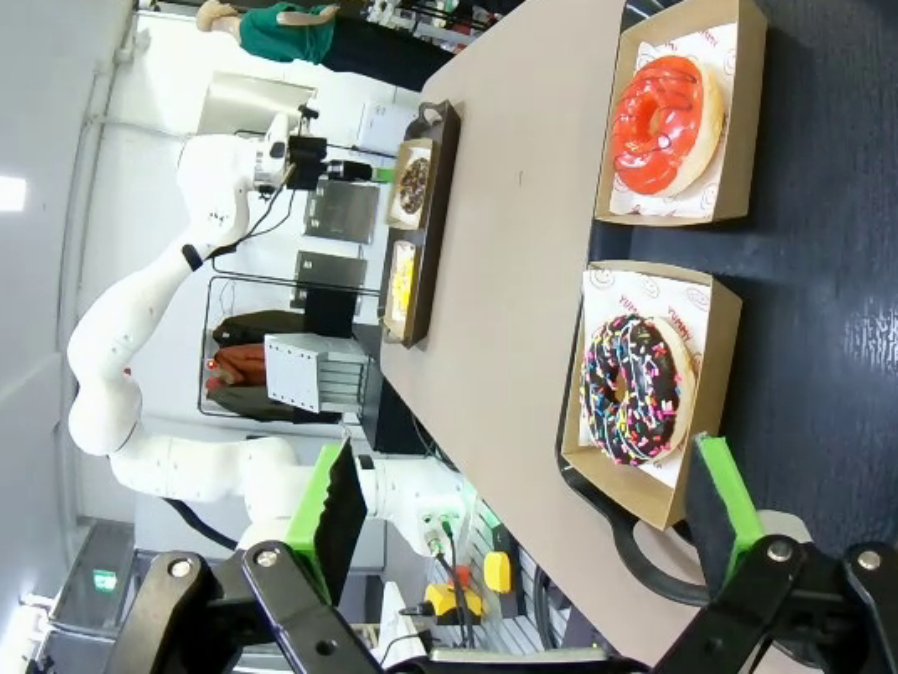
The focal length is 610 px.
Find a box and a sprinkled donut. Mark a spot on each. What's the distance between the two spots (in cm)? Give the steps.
Box: at (717, 195), depth ≈ 32.3 cm
Sprinkled donut: at (635, 371), depth ≈ 35.5 cm
Offset across the image ≈ 10.9 cm
Depth offset = 35.5 - 32.3 = 3.2 cm
Straight-line distance = √(offset across the image² + depth offset²) = √(10.9² + 3.2²) = 11.4 cm
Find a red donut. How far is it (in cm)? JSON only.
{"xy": [669, 111], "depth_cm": 37.1}
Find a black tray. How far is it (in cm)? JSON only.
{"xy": [845, 255], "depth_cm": 26.7}
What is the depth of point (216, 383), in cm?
383.8
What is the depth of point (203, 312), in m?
4.163
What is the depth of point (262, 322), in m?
3.955
